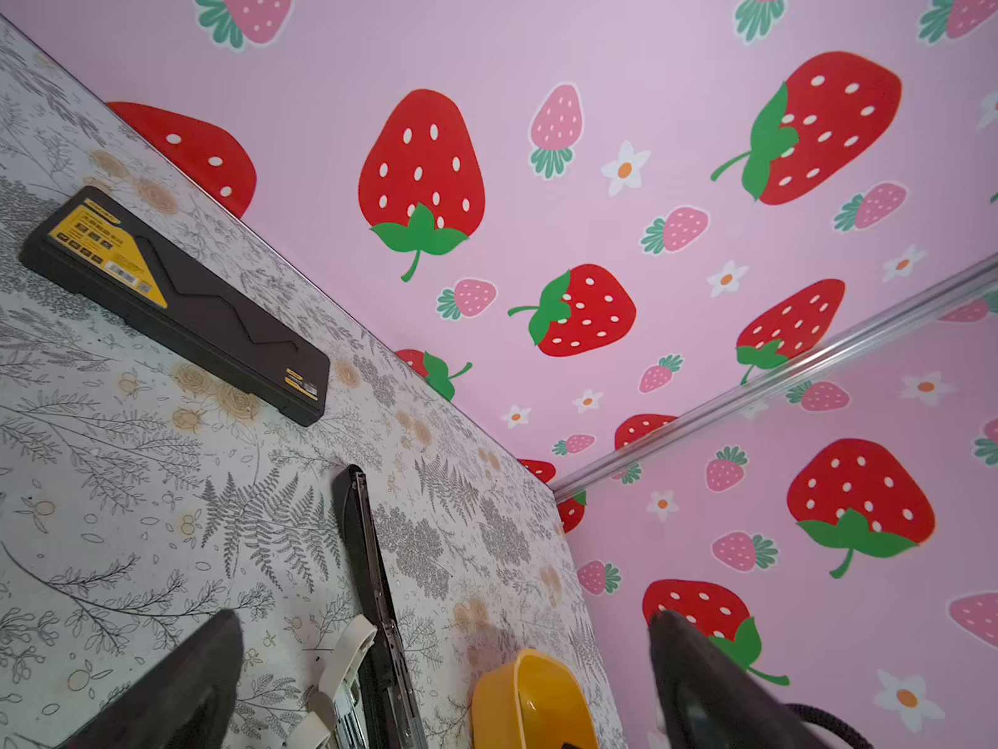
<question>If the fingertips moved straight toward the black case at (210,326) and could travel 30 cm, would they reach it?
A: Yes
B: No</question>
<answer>B: No</answer>
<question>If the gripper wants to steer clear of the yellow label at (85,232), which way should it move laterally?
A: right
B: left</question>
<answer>A: right</answer>
